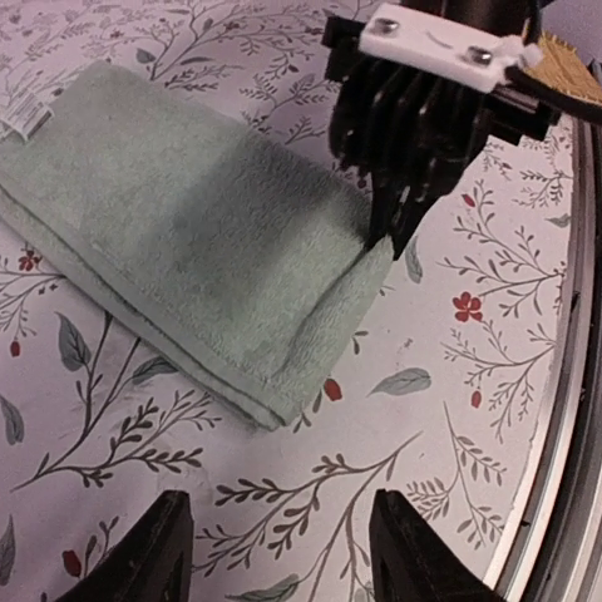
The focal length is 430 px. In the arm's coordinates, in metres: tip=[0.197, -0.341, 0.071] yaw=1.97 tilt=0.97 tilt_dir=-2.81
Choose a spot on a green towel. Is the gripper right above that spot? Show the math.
Green towel: pixel (218, 243)
Going straight down, the gripper lands at: (264, 514)
Offset right in the image ~ -0.023 m
Offset up in the image ~ 0.119 m
Image right, in the arm's axes = (cos(yaw), sin(yaw)) = (cos(1.97), sin(1.97)) = (-0.389, 0.921)
Image up, in the arm's axes = (-sin(yaw), cos(yaw)) = (-0.921, -0.389)
Move = offset right * image right + offset up * image up = -0.023 * (-0.389, 0.921) + 0.119 * (-0.921, -0.389) = (-0.101, -0.067) m
New position = tip + move = (0.197, -0.341) + (-0.101, -0.067) = (0.096, -0.408) m
Distance to move = sqrt((-0.101)**2 + (-0.067)**2) = 0.121 m
Lined up (within 0.02 m)? 0.121 >= 0.02, so no
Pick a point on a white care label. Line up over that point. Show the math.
White care label: pixel (26, 113)
Going straight down, the gripper lands at: (264, 514)
Offset right in the image ~ -0.172 m
Offset up in the image ~ 0.230 m
Image right, in the arm's axes = (cos(yaw), sin(yaw)) = (cos(1.97), sin(1.97)) = (-0.389, 0.921)
Image up, in the arm's axes = (-sin(yaw), cos(yaw)) = (-0.921, -0.389)
Move = offset right * image right + offset up * image up = -0.172 * (-0.389, 0.921) + 0.230 * (-0.921, -0.389) = (-0.145, -0.248) m
New position = tip + move = (0.197, -0.341) + (-0.145, -0.248) = (0.052, -0.589) m
Distance to move = sqrt((-0.145)**2 + (-0.248)**2) = 0.287 m
Already lined up (within 0.02 m)? 0.287 >= 0.02, so no
